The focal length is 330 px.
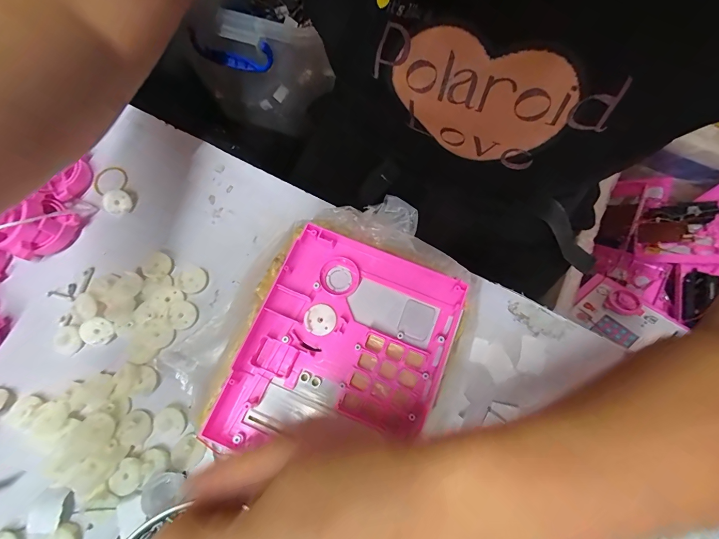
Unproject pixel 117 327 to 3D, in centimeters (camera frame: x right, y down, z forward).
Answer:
(-19.6, 4.7, 26.8)

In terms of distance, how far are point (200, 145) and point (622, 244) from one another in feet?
2.421

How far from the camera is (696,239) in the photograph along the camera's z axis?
1.912 ft

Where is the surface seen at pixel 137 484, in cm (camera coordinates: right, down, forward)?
(-15.7, 15.3, 23.5)

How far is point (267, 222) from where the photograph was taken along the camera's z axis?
306 mm

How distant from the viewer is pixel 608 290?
1.910ft

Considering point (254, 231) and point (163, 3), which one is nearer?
point (163, 3)

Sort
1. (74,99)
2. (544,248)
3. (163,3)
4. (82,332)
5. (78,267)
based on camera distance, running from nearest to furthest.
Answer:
1. (74,99)
2. (163,3)
3. (82,332)
4. (78,267)
5. (544,248)

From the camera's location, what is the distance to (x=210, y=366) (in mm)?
254

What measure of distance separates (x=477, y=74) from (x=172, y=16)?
0.205m

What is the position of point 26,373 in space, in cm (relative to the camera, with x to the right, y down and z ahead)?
(-26.7, 8.3, 26.6)

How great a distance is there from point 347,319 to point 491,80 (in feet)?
0.582

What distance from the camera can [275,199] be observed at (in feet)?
1.019

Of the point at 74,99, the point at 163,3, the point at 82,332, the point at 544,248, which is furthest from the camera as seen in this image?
the point at 544,248

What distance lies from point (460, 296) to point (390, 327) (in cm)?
5.7

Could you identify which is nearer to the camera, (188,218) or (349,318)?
(349,318)

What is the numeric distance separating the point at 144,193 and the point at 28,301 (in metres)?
0.128

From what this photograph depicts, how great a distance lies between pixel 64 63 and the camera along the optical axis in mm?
178

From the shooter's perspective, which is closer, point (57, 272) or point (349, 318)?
point (349, 318)

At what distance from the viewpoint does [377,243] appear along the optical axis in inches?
10.24

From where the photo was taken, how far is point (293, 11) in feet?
2.519

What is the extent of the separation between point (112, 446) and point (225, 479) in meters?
0.151

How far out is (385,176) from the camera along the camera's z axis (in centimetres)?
33.2
